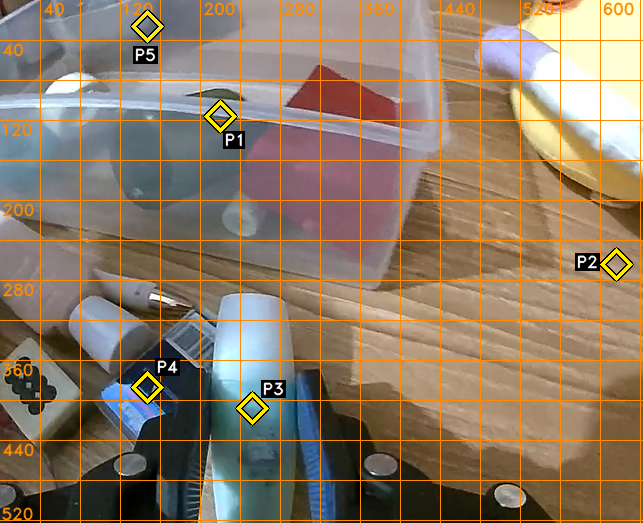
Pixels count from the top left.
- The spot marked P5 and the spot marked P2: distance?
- 31.2 centimetres
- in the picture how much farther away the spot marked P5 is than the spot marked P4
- 11.3 centimetres
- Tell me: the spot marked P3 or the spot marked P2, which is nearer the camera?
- The spot marked P3
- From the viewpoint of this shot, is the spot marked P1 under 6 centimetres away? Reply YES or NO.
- NO
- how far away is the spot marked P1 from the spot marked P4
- 8.6 centimetres
